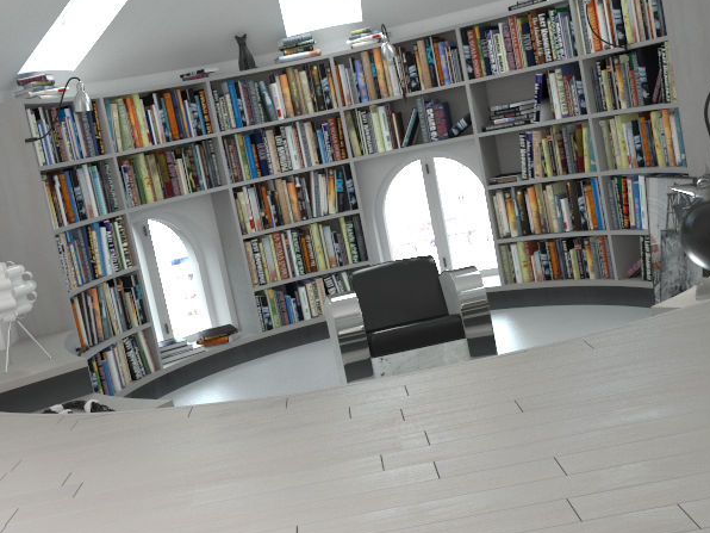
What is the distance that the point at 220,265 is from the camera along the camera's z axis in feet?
25.9

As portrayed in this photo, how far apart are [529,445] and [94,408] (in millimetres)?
2546

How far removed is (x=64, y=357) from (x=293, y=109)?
3176mm

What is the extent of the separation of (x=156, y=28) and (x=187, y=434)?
4464 mm

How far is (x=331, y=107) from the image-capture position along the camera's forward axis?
25.5 ft

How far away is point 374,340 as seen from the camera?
5.59 meters

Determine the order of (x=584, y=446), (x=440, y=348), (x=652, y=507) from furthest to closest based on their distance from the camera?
(x=440, y=348)
(x=584, y=446)
(x=652, y=507)

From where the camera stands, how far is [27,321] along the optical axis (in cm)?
611

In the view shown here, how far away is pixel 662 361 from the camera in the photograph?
124 inches

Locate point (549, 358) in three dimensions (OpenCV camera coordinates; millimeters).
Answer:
(621, 294, 3424)

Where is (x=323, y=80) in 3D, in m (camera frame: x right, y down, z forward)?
(-0.23, -1.36, 7.73)

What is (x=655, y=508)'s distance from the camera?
2.13m

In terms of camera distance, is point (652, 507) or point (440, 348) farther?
point (440, 348)

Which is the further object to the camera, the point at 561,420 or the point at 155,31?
the point at 155,31

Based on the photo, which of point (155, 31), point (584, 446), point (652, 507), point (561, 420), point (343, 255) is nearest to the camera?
point (652, 507)

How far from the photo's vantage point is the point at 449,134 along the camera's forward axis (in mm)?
7688

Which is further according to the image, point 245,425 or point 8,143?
point 8,143

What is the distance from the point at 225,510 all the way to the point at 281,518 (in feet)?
0.62

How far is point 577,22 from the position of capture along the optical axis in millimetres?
6879

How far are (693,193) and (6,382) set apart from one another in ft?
10.4

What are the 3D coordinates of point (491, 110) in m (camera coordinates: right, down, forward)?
(0.97, -1.11, 7.62)

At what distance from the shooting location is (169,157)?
7343mm

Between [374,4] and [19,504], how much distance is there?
5.53 metres
